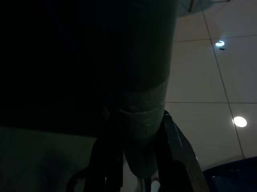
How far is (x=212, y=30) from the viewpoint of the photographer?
1.102 meters

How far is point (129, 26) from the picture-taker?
48 millimetres

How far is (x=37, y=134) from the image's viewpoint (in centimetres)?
88.7

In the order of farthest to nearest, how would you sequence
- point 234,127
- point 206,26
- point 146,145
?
point 206,26
point 234,127
point 146,145

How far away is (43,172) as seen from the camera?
0.807 m

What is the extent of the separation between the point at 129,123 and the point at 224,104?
875mm

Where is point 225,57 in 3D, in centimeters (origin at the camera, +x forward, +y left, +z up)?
(94.4, -56.8, 21.7)

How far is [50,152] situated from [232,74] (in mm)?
1056

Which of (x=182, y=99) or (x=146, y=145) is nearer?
(x=146, y=145)

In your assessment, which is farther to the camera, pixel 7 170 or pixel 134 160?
pixel 7 170

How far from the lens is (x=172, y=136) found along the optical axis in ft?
0.231

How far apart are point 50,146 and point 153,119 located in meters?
0.929

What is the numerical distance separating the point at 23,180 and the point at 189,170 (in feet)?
3.305

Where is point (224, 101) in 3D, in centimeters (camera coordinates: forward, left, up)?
(80.5, -48.0, -3.6)

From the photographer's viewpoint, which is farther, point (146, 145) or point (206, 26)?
point (206, 26)

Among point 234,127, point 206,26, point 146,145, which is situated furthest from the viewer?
point 206,26

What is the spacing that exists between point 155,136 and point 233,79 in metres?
0.959

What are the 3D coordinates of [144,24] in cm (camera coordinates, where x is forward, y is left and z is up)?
(4.8, -0.5, 2.1)

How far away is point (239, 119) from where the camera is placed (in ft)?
2.427

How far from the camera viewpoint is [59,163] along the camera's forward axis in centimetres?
81.0

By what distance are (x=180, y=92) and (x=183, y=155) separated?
33.62 inches

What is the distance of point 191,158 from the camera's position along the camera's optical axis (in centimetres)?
6.5

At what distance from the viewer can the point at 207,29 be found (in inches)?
44.13
